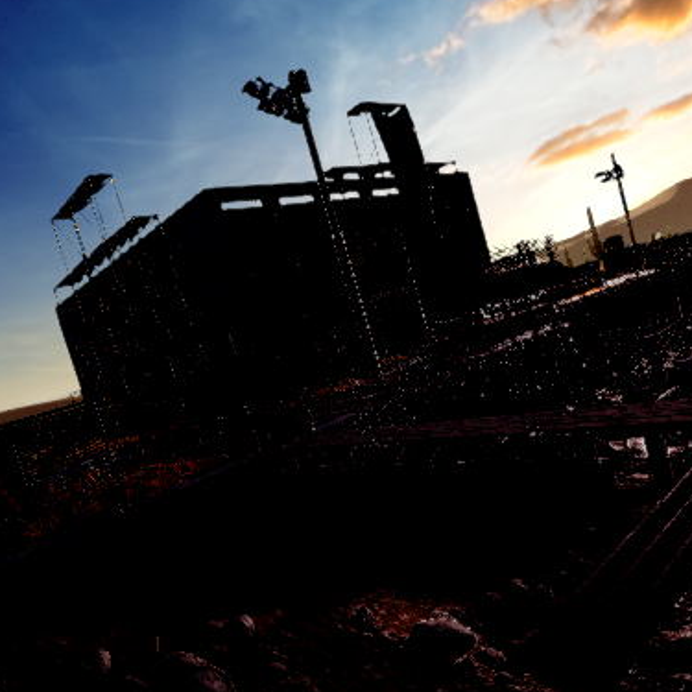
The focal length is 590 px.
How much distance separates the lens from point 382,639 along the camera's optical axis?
1349 cm

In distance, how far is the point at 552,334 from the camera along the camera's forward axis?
26658 millimetres

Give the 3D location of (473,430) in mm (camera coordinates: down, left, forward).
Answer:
(1698, -2448, 11599)

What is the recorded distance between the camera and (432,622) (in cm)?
1339

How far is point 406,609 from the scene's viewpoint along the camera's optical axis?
16.2 m

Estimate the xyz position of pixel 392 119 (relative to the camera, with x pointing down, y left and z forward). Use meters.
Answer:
(-14.59, -2.83, 39.73)

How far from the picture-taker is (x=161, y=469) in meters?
16.5

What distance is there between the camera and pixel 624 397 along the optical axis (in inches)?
1410

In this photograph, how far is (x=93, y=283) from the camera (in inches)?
1688

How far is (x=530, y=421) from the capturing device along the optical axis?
11.0 meters

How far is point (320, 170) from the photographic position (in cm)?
2057
